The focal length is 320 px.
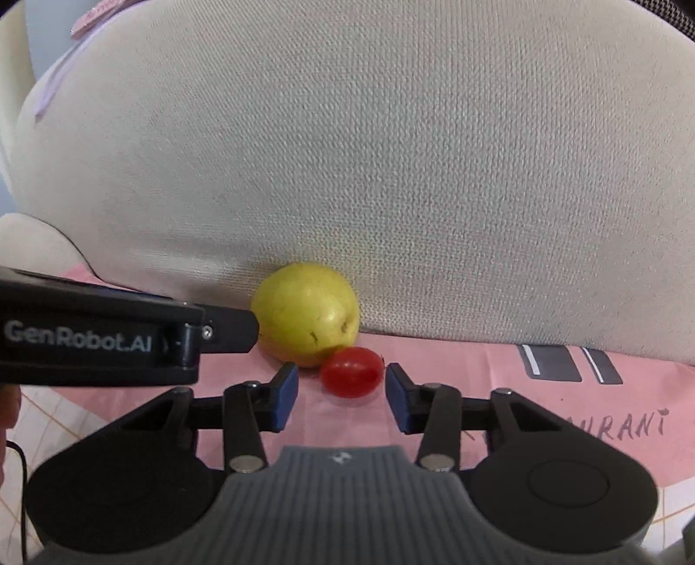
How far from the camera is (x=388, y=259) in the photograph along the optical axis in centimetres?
19.5

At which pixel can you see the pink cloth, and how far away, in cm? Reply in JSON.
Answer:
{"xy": [564, 391], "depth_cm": 16.0}

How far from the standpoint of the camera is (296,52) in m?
0.155

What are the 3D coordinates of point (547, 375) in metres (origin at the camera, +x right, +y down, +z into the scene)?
(0.130, 0.053, 0.172)

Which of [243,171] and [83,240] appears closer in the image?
[243,171]

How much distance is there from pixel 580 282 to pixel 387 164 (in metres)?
0.145

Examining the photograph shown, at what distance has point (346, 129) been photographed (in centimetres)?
16.8

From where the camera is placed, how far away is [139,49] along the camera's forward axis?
17.4 centimetres

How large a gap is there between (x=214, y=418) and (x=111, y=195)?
25.2cm

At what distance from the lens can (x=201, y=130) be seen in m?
0.186

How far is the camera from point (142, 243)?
24.0 cm

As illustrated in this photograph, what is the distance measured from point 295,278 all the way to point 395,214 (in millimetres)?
68

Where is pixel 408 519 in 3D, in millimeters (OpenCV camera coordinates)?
(10, 34, 39)

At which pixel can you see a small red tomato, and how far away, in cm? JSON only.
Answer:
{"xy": [351, 370], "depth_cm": 16.7}

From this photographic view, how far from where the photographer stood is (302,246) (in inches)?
8.08

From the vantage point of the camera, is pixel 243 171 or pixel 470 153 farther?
pixel 243 171

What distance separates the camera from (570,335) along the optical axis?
0.618 ft

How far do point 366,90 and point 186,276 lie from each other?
0.625 ft

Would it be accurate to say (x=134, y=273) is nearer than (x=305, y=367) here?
No
